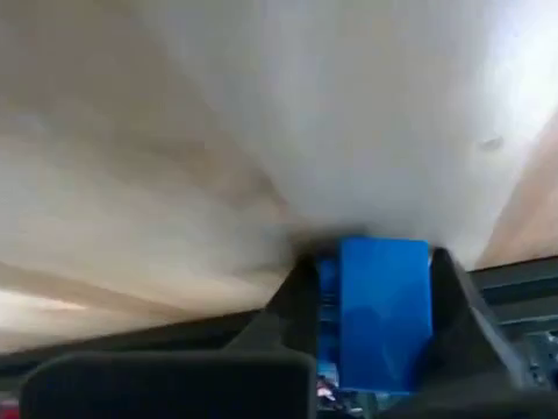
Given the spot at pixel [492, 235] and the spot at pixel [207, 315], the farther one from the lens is the spot at pixel [207, 315].
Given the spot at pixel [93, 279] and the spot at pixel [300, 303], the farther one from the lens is the spot at pixel [93, 279].
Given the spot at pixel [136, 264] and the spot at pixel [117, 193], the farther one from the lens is the spot at pixel [136, 264].
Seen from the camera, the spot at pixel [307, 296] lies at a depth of 3.5 in.
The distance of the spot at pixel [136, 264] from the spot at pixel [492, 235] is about 4.0 in.
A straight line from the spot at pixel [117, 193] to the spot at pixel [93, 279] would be 2.2 in long.
